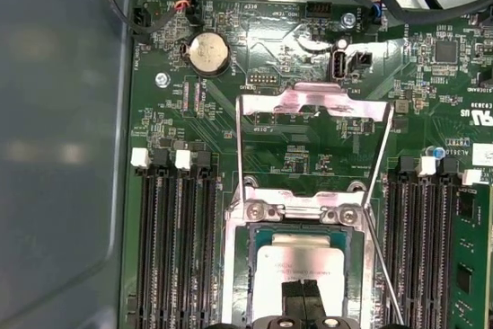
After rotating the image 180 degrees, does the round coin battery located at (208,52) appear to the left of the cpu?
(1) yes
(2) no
2
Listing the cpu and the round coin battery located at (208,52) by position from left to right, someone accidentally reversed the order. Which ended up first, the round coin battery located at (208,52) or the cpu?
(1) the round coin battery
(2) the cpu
2
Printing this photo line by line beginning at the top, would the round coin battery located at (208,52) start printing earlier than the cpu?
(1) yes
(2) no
1
